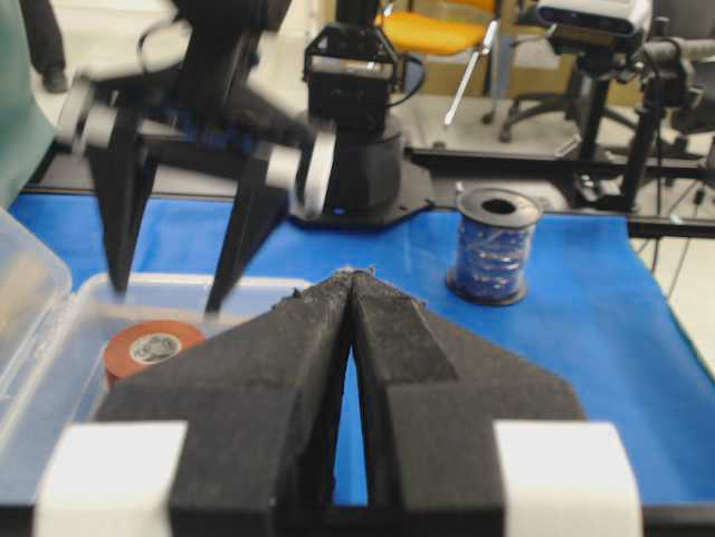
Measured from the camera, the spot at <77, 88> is 12.4 in away.
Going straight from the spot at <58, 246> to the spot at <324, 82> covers 10.8 in.
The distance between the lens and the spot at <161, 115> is 12.6 in.
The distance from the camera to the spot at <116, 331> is 19.2 in.
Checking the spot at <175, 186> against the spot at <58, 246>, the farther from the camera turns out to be the spot at <175, 186>.
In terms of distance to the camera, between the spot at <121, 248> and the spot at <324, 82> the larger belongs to the spot at <324, 82>.
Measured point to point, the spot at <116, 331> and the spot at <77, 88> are 8.5 in apart.
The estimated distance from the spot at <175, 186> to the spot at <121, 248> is 17.1 in.
